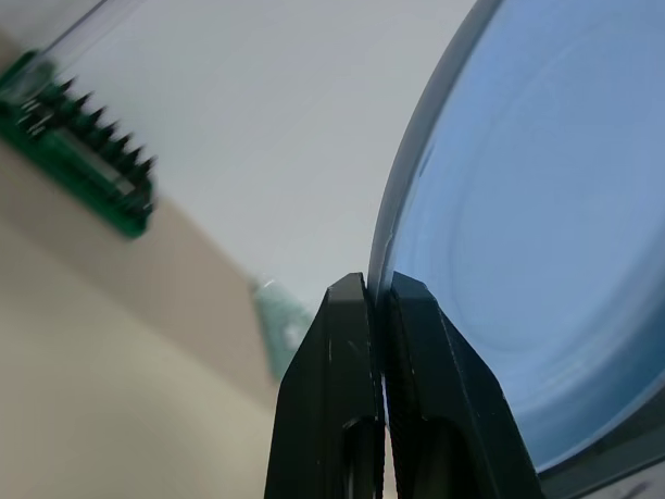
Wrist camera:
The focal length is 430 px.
[INFO] distance camera to the spot at pixel (x=643, y=299): 6.9 inches
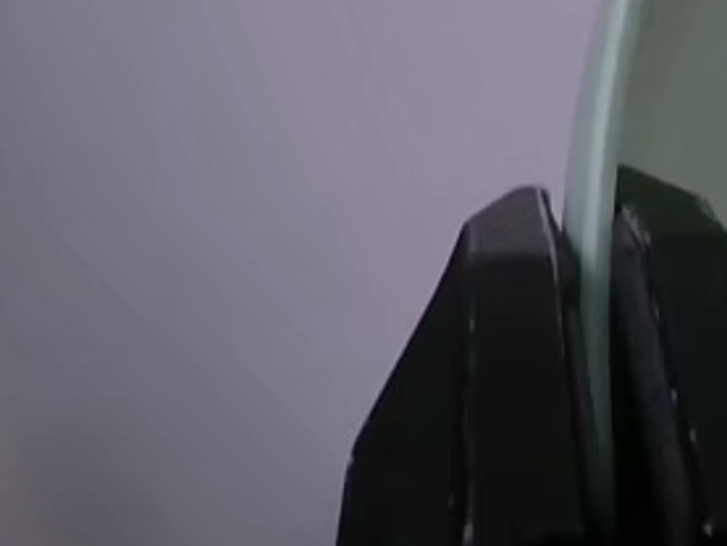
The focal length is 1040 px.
[INFO] distance camera to the spot at pixel (x=245, y=156): 32.7 inches
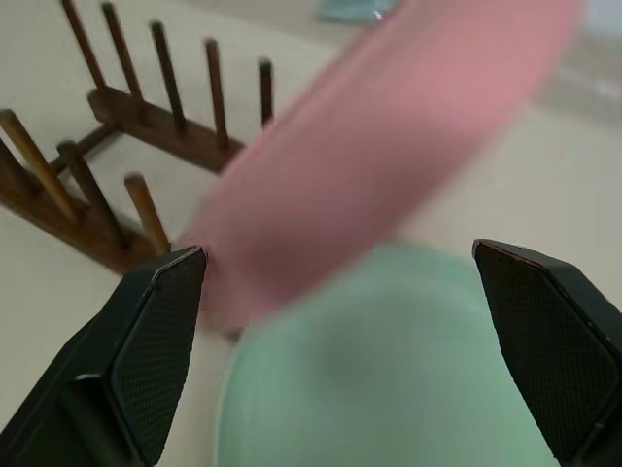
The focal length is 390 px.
[INFO] distance camera to the spot at pixel (x=144, y=341): 2.6 inches
